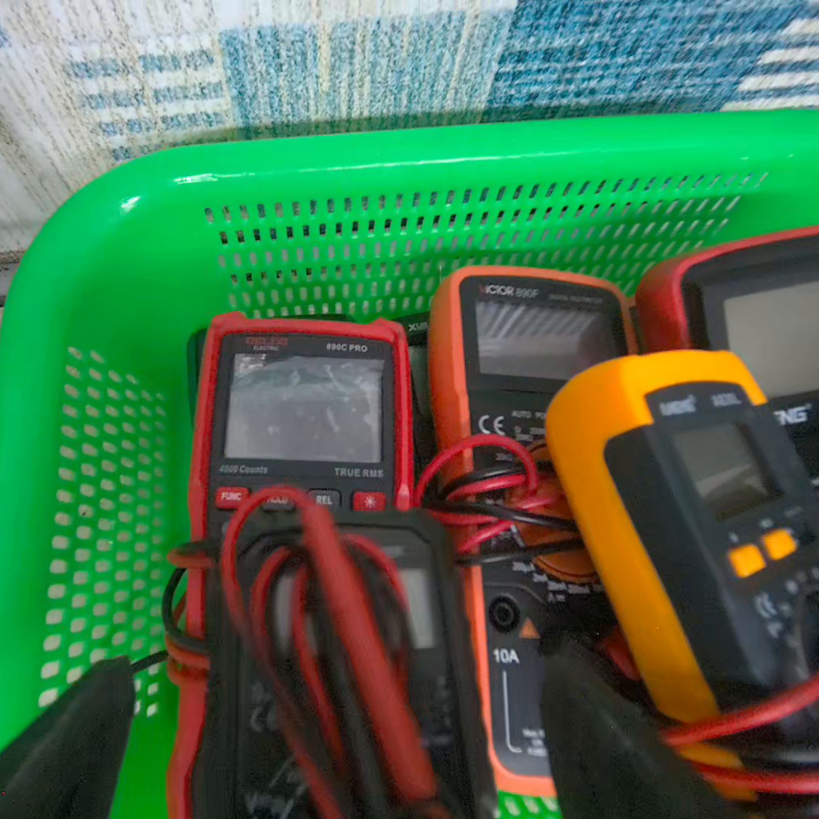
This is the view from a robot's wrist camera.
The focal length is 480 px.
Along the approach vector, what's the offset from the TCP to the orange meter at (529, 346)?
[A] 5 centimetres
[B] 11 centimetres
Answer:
[B]
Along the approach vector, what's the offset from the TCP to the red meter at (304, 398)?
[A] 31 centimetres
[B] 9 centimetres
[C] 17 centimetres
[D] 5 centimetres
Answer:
[B]
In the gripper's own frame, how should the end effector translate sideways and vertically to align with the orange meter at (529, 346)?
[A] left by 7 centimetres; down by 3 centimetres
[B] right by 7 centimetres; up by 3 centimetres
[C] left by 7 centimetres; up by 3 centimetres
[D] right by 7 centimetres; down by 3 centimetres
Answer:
[B]
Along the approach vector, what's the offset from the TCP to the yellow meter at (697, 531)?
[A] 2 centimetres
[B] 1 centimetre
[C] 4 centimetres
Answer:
[A]
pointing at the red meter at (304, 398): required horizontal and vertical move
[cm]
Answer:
Left by 1 centimetre, then up by 2 centimetres
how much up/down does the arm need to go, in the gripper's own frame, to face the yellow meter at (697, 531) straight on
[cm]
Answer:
Up by 2 centimetres
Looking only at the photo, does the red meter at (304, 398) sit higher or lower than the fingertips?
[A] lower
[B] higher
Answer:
[B]
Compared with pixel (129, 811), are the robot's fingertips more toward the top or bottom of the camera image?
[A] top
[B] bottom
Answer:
[A]
